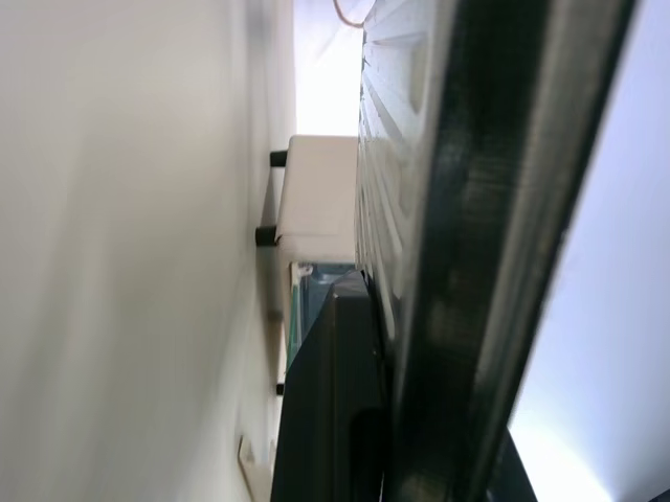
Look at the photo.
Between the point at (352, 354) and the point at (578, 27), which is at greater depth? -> the point at (352, 354)
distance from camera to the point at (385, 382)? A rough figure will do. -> roughly 6 cm
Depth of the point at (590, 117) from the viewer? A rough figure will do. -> roughly 4 cm
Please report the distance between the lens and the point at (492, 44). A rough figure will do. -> roughly 4 cm
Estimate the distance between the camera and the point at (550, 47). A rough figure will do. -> roughly 4 cm
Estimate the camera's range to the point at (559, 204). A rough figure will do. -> roughly 5 cm
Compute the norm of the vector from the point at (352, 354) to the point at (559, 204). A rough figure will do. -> roughly 4 cm
